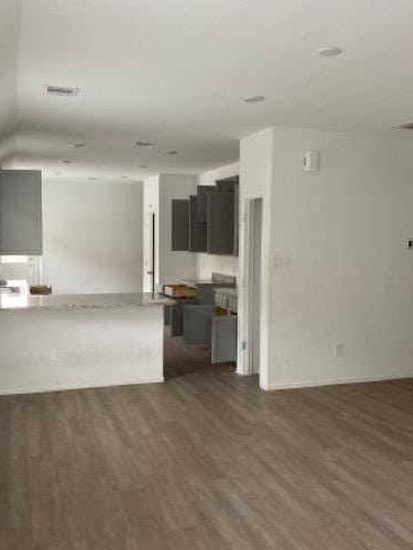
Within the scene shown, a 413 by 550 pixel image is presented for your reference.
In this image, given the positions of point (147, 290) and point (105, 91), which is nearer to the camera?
point (105, 91)

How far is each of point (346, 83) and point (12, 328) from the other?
3745mm

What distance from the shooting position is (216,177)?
30.4 feet

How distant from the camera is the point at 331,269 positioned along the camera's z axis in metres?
5.97

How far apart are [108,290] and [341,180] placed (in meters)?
6.97

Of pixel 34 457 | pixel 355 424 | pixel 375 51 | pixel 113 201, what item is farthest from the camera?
pixel 113 201

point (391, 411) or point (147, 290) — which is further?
point (147, 290)

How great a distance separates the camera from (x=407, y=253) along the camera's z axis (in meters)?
6.32

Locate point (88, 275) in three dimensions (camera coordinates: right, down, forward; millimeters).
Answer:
(-2401, -2, 11835)

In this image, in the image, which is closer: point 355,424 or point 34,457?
point 34,457

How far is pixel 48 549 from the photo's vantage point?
2.89m

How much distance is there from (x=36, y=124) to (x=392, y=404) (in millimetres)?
4273

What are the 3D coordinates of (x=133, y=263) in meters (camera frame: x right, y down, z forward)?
(-1.52, -0.24, 12.06)

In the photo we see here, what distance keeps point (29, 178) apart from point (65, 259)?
6.22 meters

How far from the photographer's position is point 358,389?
19.4ft

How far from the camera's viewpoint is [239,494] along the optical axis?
3512 millimetres

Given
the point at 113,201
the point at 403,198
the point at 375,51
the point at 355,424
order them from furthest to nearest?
1. the point at 113,201
2. the point at 403,198
3. the point at 355,424
4. the point at 375,51

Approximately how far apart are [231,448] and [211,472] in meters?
0.48

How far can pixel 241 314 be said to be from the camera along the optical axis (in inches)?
251

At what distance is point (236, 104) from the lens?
460cm

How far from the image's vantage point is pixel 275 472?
3.83 m

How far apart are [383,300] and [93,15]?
14.7 ft

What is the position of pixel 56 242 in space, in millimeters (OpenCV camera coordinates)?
(-2983, -653, 11604)
